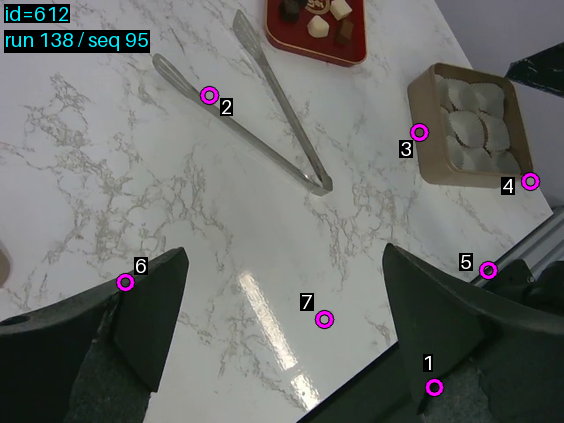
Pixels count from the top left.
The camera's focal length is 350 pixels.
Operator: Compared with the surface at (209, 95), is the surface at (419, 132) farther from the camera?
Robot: Yep.
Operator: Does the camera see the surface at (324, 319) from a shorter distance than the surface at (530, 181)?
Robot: Yep.
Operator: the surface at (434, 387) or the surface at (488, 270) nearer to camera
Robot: surface at (434, 387)
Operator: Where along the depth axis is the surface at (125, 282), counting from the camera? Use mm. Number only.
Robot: 103
